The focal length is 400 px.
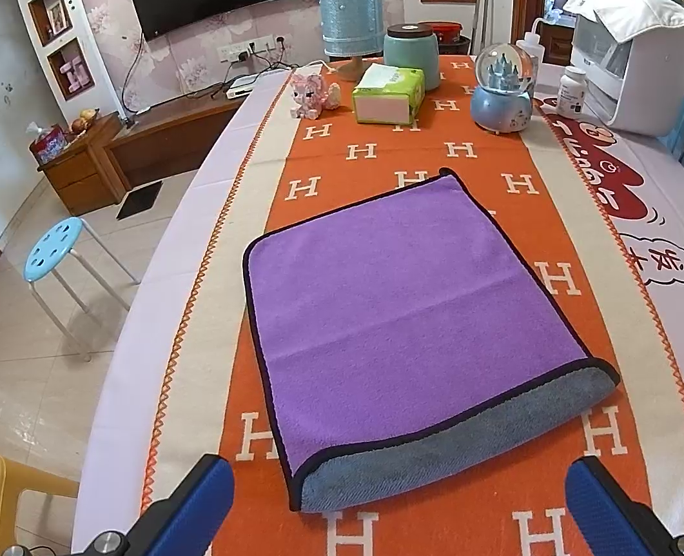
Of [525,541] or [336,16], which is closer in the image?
[525,541]

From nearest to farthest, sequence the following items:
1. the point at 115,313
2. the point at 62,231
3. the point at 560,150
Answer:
the point at 560,150 < the point at 62,231 < the point at 115,313

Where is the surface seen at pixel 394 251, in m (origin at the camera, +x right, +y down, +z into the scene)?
(0.057, -0.030, 0.432)

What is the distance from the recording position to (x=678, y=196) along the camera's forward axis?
0.460 m

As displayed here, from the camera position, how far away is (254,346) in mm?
382

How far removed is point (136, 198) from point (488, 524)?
2.470m

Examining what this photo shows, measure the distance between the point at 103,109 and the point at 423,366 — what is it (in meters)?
2.749

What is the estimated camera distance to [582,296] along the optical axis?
361mm

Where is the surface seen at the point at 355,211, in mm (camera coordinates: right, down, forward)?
(15, -82, 489)

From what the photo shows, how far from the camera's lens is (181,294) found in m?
0.455

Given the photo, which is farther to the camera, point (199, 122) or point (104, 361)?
point (199, 122)

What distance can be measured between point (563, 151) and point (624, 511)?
0.622 meters

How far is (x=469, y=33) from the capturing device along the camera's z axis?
1.720 m

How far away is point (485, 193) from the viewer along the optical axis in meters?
0.489

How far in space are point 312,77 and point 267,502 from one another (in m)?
0.670

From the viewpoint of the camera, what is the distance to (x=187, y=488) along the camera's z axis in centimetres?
8.6

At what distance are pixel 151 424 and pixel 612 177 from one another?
0.688 metres

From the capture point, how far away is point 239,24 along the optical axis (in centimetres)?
188.1

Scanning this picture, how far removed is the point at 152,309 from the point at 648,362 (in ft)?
1.823

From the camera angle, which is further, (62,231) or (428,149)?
(62,231)

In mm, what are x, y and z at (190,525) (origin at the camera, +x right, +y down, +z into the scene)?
(-40, 58, 79)

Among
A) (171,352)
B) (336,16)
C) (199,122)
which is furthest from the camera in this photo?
(199,122)

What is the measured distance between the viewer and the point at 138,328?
434 mm
